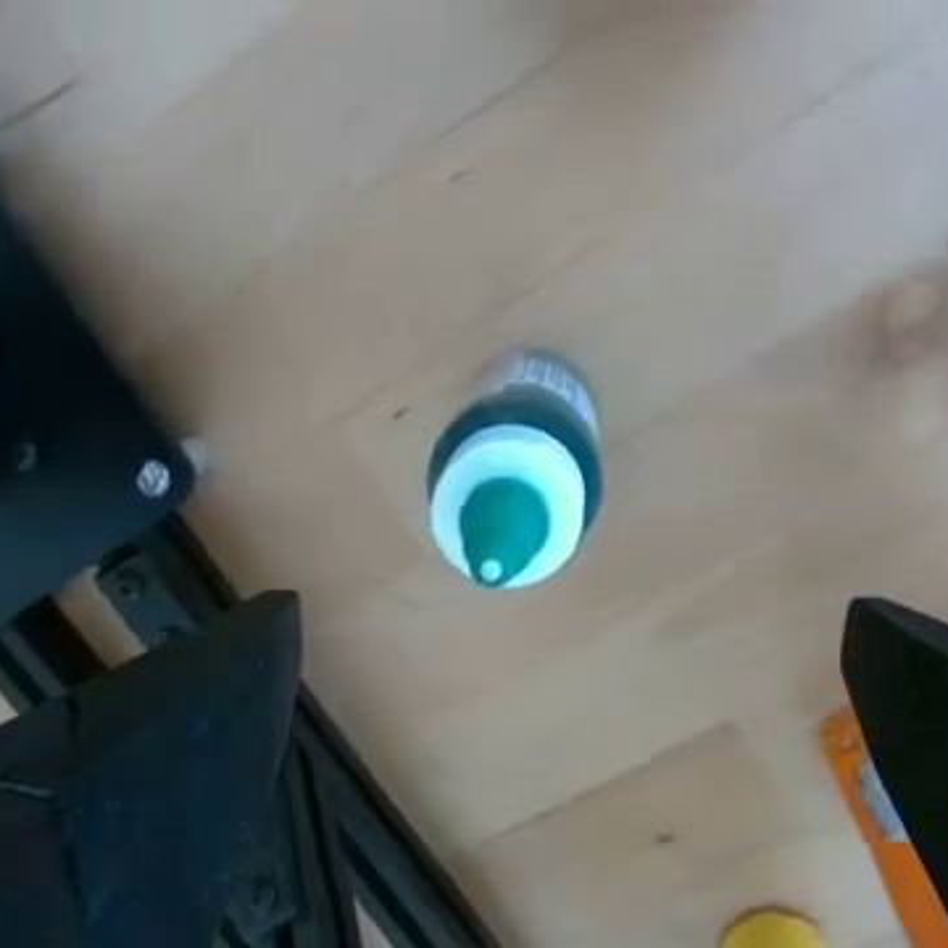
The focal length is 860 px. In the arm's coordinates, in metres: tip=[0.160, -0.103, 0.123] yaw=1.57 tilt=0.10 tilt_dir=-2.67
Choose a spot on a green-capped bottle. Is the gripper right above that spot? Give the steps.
Green-capped bottle: at (514, 459)
Spot straight below the gripper: (559, 539)
Offset right in the picture ≈ -0.007 m
Offset up in the picture ≈ 0.012 m
Picture right, in the arm's axes = (cos(yaw), sin(yaw)) = (cos(1.57), sin(1.57)) = (0.001, 1.000)
Picture up, in the arm's axes = (-sin(yaw), cos(yaw)) = (-1.000, 0.001)
Move = offset right × picture right + offset up × picture up = -0.007 × (0.001, 1.000) + 0.012 × (-1.000, 0.001) = (-0.012, -0.007) m
Target = tip + move = (0.160, -0.103) + (-0.012, -0.007) = (0.148, -0.110) m
Length of the move = √((-0.012)² + (-0.007)²) = 0.014 m
Lined up (within 0.02 m)? 0.014 < 0.02, so yes
